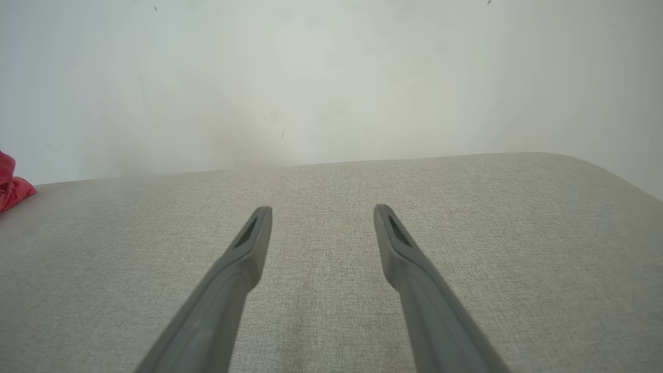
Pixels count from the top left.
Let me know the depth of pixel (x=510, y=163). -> 34.9 centimetres
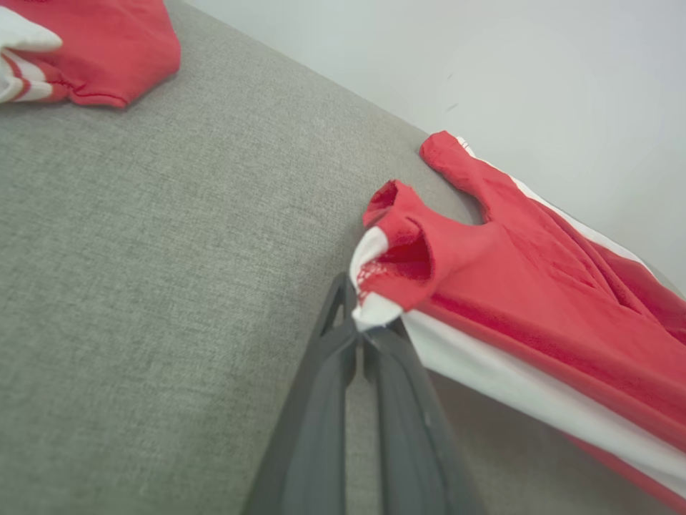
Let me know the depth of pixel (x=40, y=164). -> 13.4 centimetres
